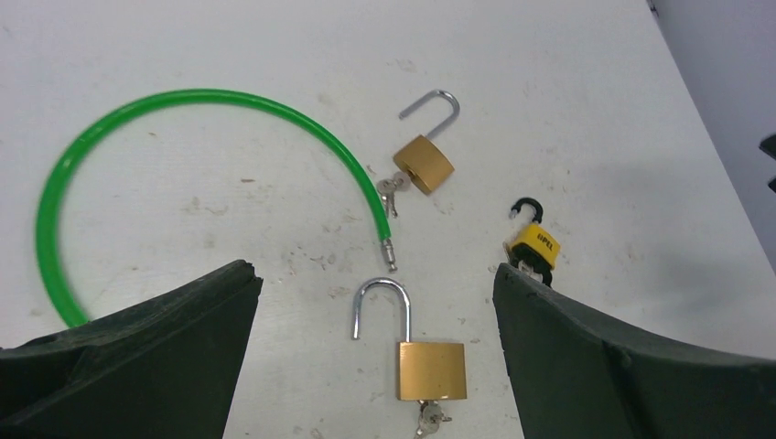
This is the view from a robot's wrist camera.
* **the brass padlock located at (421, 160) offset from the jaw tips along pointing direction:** 9.8 inches
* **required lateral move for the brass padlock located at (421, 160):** Right
